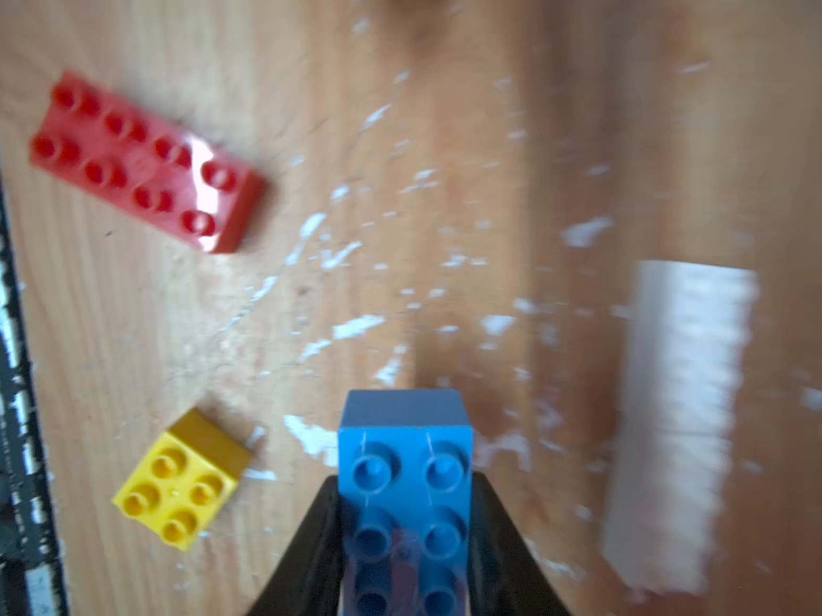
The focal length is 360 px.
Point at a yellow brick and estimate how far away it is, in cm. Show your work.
Pixel: (182, 482)
Opposite edges: (148, 453), (220, 508)
Size in the image = √((220 - 148)² + (508 - 453)²) = 91 px
Actual size ≈ 3.3 cm
Depth = focal length · actual size / size in the image = 360 · 3.3 / 91 = 13.1 cm
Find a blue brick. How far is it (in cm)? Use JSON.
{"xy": [403, 430], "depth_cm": 8.5}
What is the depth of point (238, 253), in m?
0.150
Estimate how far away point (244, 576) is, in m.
0.160
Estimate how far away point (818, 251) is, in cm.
17.5
